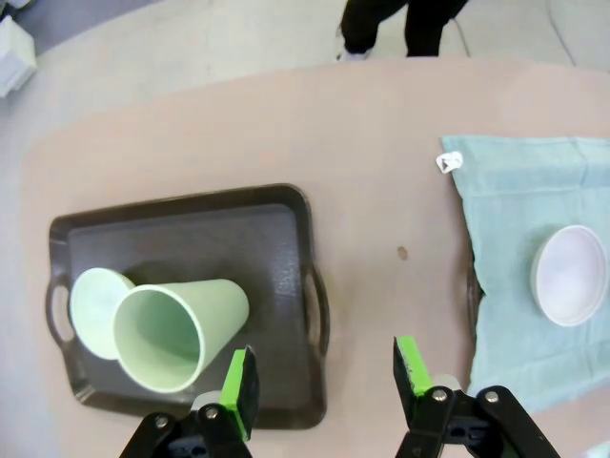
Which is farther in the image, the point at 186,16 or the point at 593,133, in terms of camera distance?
the point at 186,16

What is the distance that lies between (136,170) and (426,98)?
38.6cm

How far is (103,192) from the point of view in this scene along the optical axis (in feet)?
1.416

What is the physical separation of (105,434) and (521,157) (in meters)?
0.721

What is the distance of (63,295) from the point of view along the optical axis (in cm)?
43.1

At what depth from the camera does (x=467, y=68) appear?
14.82 inches

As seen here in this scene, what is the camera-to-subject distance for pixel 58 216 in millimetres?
413

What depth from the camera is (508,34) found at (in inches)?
47.25

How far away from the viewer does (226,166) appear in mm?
410

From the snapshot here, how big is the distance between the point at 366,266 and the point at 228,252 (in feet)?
0.531

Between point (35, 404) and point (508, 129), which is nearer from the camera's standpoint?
point (508, 129)

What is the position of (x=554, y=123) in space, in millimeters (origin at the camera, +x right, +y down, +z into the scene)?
(334, -148, 360)

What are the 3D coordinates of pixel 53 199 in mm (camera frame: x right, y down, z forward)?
(-396, -54, 445)

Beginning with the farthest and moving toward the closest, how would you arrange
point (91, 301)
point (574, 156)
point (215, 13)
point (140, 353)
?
point (215, 13)
point (91, 301)
point (574, 156)
point (140, 353)

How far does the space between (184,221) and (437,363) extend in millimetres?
353

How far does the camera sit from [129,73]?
1406mm

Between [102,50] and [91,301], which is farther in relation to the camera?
[102,50]

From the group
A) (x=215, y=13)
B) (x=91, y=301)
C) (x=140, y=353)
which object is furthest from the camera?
(x=215, y=13)

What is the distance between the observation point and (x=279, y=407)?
0.392m

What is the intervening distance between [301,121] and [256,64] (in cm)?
108.9

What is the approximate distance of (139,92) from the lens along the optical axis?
138.9 cm

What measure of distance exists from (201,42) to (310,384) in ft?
4.930

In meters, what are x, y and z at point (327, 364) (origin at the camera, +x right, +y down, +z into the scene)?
(0.027, 0.155, 0.391)
